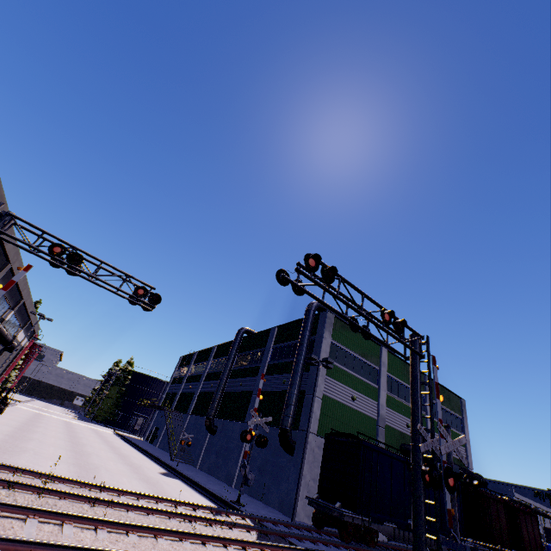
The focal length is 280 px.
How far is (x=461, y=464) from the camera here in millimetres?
30250

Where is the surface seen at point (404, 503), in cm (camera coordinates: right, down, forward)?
(766, 1356, 1641)

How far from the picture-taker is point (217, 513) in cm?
1277

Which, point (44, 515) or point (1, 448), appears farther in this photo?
point (1, 448)

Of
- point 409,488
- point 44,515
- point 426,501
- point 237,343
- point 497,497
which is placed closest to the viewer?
point 44,515

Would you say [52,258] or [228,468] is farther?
[228,468]

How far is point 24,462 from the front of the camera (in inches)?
484

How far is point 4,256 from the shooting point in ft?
68.7

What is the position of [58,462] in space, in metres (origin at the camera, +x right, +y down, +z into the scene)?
(-11.22, 9.70, 14.27)

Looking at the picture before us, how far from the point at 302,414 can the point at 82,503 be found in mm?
14896

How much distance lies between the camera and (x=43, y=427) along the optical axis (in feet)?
85.5

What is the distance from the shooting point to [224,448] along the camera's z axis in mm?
27172

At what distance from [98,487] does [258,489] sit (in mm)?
13773

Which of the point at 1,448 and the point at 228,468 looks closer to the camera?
the point at 1,448

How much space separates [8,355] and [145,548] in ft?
157

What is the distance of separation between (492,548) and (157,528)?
25.3m

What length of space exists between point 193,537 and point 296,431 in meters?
13.4

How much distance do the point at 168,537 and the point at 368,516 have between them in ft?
36.3

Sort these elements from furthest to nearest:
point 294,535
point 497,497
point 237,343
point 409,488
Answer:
1. point 237,343
2. point 497,497
3. point 409,488
4. point 294,535

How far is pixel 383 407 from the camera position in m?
25.4

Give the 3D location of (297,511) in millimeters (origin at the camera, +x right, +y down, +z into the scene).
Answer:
(1392, 14985, 17469)

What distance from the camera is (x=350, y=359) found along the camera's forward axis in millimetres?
25438

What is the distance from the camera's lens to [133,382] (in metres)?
66.4
